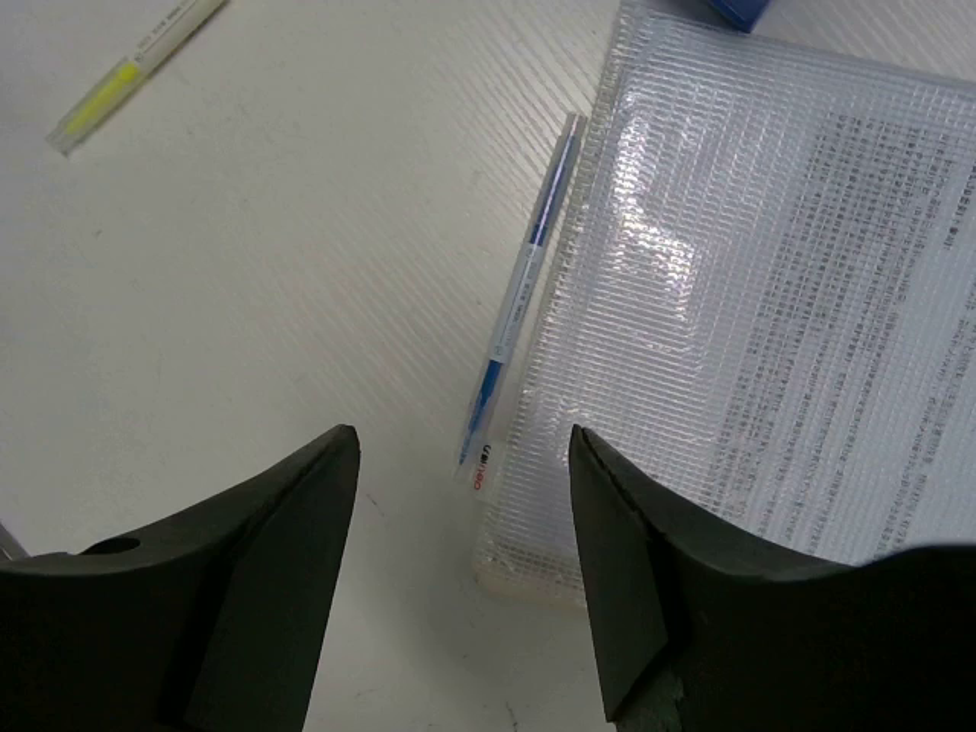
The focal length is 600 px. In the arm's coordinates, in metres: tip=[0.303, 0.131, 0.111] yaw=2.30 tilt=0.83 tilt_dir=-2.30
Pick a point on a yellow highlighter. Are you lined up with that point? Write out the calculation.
Yellow highlighter: at (138, 67)
Going straight down, the gripper lands at: (502, 399)
Error right in the image: about -0.160 m
Error up in the image: about 0.140 m
Image right, in the arm's axes = (cos(yaw), sin(yaw)) = (cos(2.30), sin(2.30)) = (-0.666, 0.746)
Image up, in the arm's axes = (-sin(yaw), cos(yaw)) = (-0.746, -0.666)
Move = error right * image right + error up * image up = -0.160 * (-0.666, 0.746) + 0.140 * (-0.746, -0.666) = (0.002, -0.213) m
Goal = tip + move = (0.303, 0.131) + (0.002, -0.213) = (0.305, -0.082) m
Length of the move = sqrt(0.002^2 + (-0.213)^2) = 0.213 m
Lined up (within 0.02 m)? 0.213 >= 0.02, so no
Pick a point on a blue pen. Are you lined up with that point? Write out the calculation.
Blue pen: at (568, 148)
Going straight down, the gripper lands at: (502, 399)
Error right in the image: about 0.026 m
Error up in the image: about 0.101 m
Image right, in the arm's axes = (cos(yaw), sin(yaw)) = (cos(2.30), sin(2.30)) = (-0.666, 0.746)
Image up, in the arm's axes = (-sin(yaw), cos(yaw)) = (-0.746, -0.666)
Move = error right * image right + error up * image up = 0.026 * (-0.666, 0.746) + 0.101 * (-0.746, -0.666) = (-0.093, -0.048) m
Goal = tip + move = (0.303, 0.131) + (-0.093, -0.048) = (0.210, 0.083) m
Length of the move = sqrt((-0.093)^2 + (-0.048)^2) = 0.105 m
Lined up (within 0.02 m)? 0.105 >= 0.02, so no
